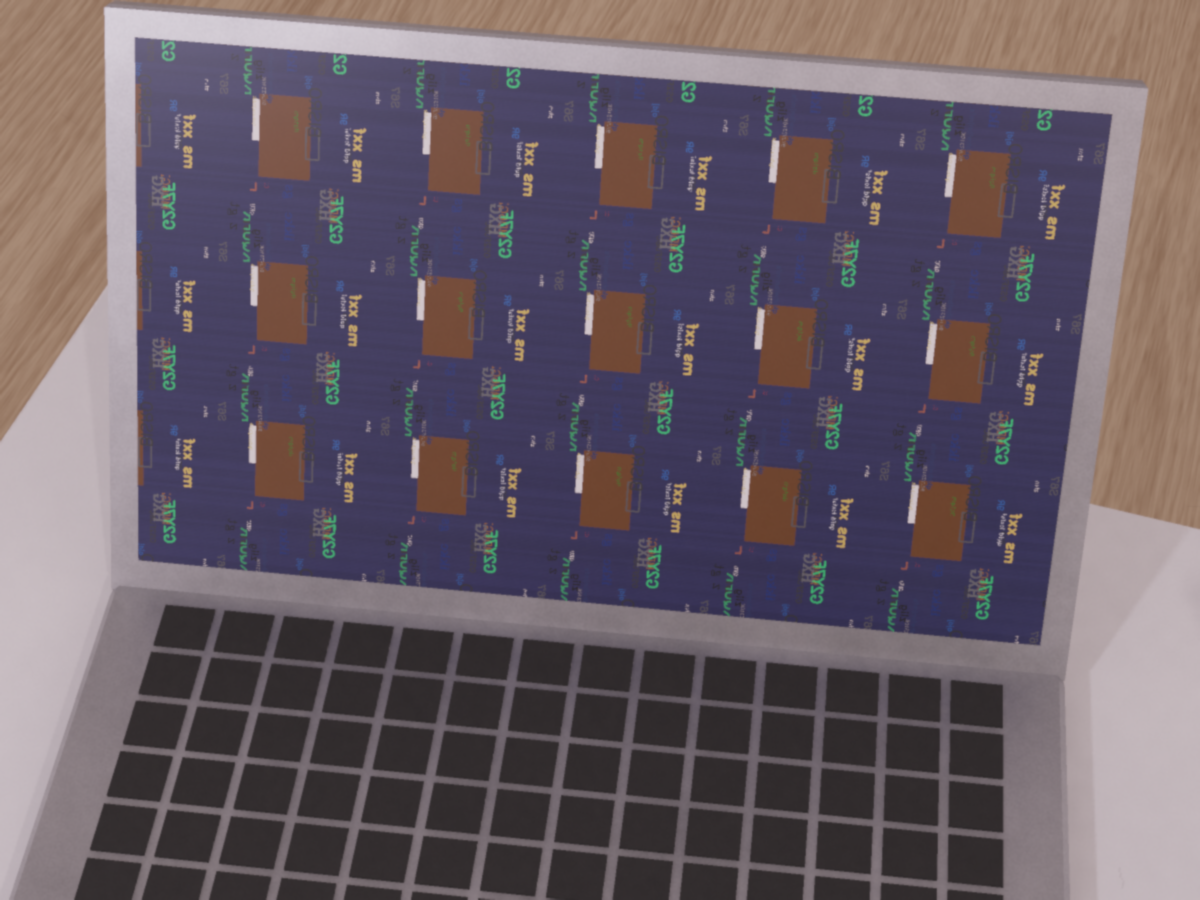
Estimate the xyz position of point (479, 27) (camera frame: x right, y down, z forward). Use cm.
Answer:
(-12.9, -45.1, 253.2)

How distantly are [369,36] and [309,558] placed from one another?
166mm

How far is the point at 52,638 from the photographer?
0.76 meters

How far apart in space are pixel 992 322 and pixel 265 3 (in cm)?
197.1

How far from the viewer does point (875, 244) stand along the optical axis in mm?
693

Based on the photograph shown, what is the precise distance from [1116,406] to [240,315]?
1546 mm

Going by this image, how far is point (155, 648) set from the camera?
0.74 meters

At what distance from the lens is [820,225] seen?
0.69 m

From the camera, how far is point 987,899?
0.68 metres

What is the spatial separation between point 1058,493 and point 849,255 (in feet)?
0.32

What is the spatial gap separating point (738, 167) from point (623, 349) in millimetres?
66

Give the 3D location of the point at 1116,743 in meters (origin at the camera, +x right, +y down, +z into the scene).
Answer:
(0.159, 0.091, 0.731)

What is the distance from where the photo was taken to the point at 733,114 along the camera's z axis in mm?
684

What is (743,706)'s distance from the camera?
724 mm

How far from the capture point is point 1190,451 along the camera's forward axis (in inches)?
83.27

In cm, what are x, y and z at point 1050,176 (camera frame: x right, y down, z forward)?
(13.0, -7.9, 68.1)

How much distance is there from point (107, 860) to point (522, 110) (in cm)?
24.8

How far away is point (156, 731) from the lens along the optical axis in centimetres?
71.4
